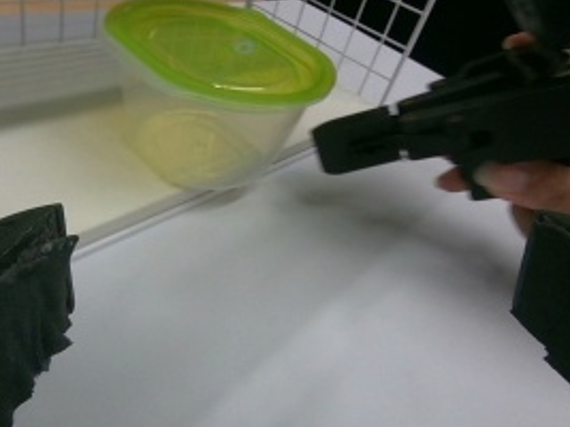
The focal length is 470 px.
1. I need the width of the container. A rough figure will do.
9 cm
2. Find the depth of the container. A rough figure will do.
20 cm
